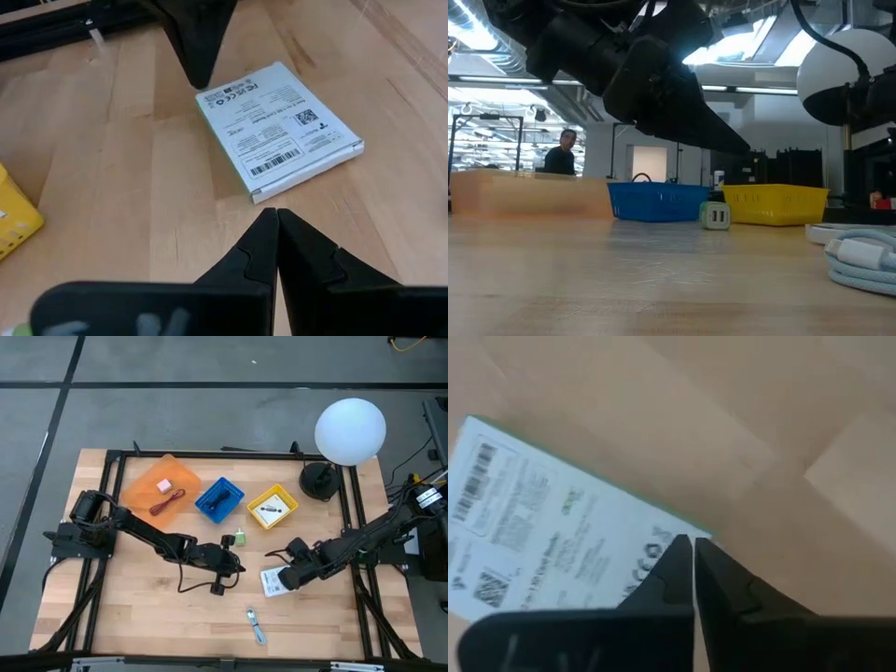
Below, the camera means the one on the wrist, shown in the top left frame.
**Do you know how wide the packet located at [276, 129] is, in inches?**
3.3 in

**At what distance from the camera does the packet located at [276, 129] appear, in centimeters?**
22.1 cm

